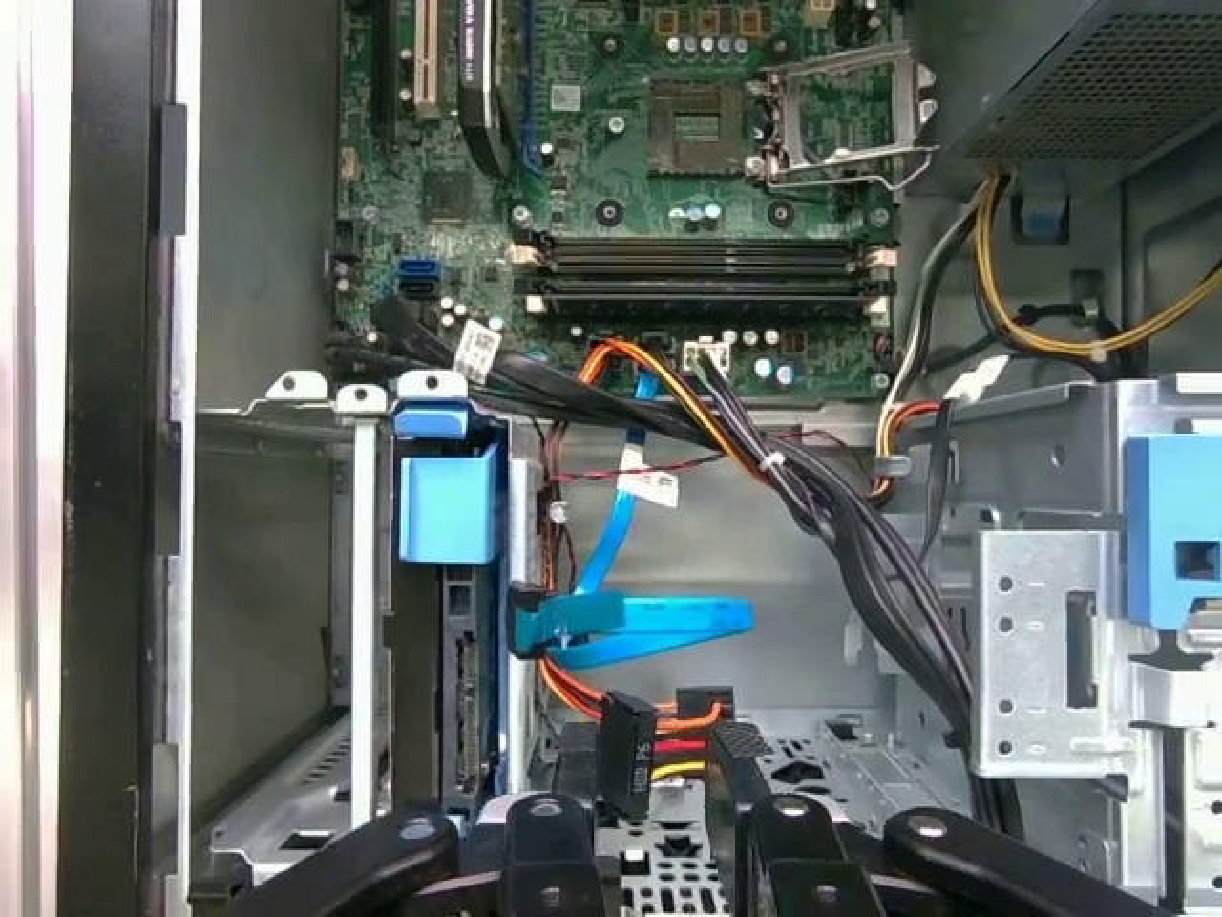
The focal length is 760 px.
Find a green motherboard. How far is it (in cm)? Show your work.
Location: (631, 224)
Edges: (338, 199), (892, 199)
Span in pixels = 892 - 338 = 554 px
Real span ≈ 24.3 cm
Depth = focal length · real span / span in pixels = 760 · 24.3 / 554 = 33.3 cm
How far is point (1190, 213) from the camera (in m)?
0.305
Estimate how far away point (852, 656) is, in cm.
28.7
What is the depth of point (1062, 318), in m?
0.338
